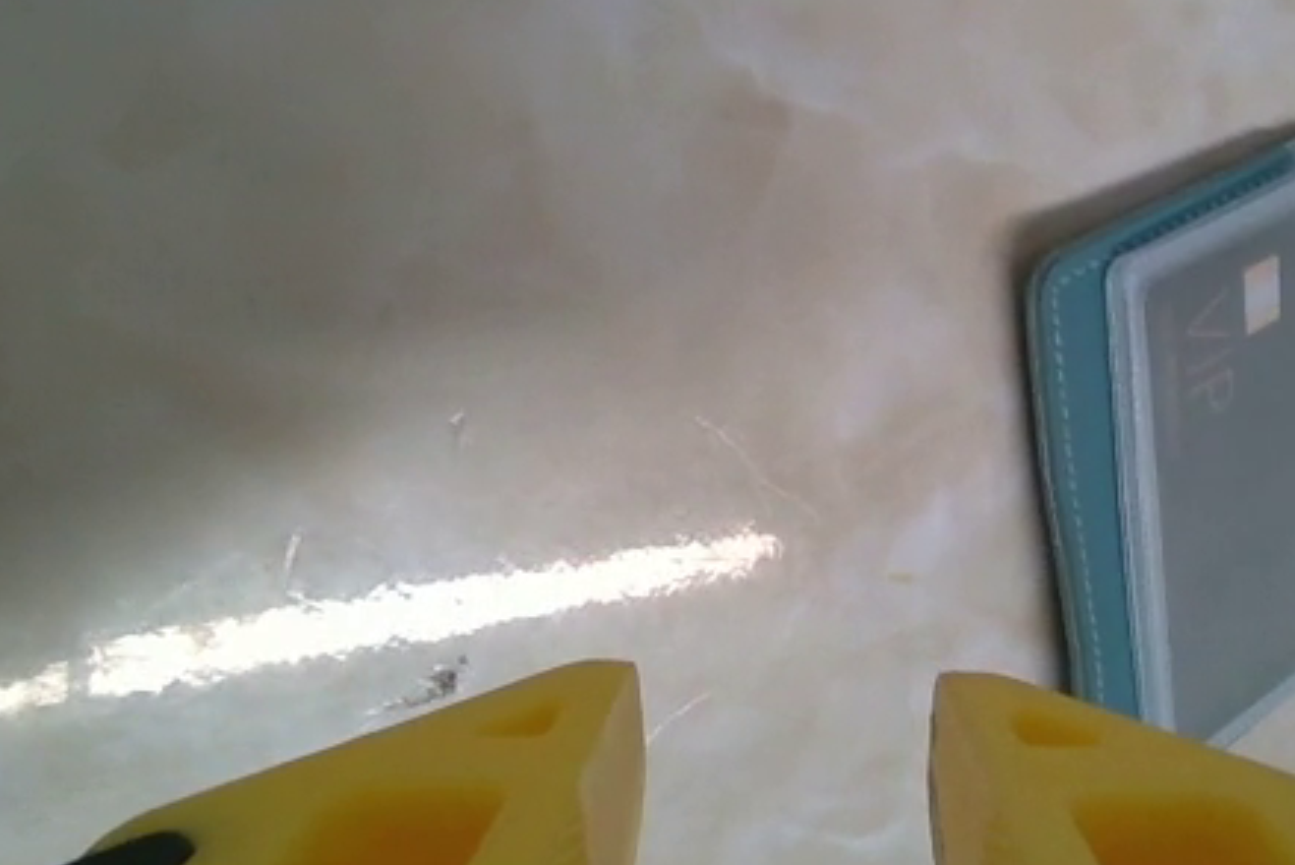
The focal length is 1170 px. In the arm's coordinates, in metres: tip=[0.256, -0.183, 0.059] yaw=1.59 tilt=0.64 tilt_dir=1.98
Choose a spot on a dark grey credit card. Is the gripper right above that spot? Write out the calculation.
Dark grey credit card: at (1243, 467)
Where the gripper would land: (554, 525)
Gap right in the picture ≈ 0.111 m
Gap up in the picture ≈ -0.012 m, after correcting for the viewing angle (in raw pixels, the point is above the landing spot)
Picture right, in the arm's axes = (cos(yaw), sin(yaw)) = (cos(1.59), sin(1.59)) = (-0.019, 1.000)
Picture up, in the arm's axes = (-sin(yaw), cos(yaw)) = (-1.000, -0.019)
Move = gap right × picture right + gap up × picture up = 0.111 × (-0.019, 1.000) + (-0.012) × (-1.000, -0.019) = (0.010, 0.111) m
Goal = tip + move = (0.256, -0.183) + (0.010, 0.111) = (0.266, -0.072) m
Length of the move = √(0.010² + 0.111²) = 0.111 m
Lined up (within 0.02 m)? 0.111 ≥ 0.02, so no
